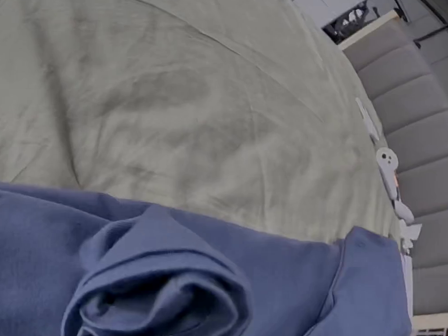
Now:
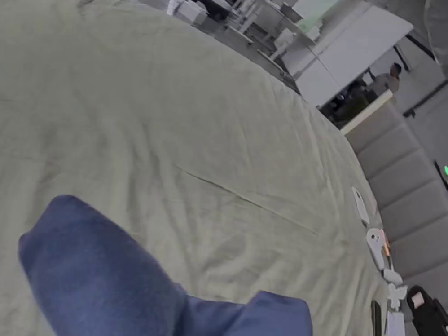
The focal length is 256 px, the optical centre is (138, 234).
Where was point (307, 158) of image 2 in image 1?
[301, 44]
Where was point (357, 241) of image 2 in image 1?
[368, 156]
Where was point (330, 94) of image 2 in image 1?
[324, 21]
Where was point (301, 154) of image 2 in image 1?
[293, 36]
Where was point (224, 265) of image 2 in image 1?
[165, 111]
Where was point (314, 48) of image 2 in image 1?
out of view
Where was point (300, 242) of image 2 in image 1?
[305, 123]
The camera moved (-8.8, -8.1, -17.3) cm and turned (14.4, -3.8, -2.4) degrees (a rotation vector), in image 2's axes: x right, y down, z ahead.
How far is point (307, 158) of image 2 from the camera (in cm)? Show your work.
Match in image 1: (301, 44)
Lens distortion: too large to triangulate
Depth by eye ~ 63.3 cm
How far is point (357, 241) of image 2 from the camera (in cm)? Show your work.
Match in image 1: (368, 156)
Lens distortion: too large to triangulate
Depth by eye ~ 60.4 cm
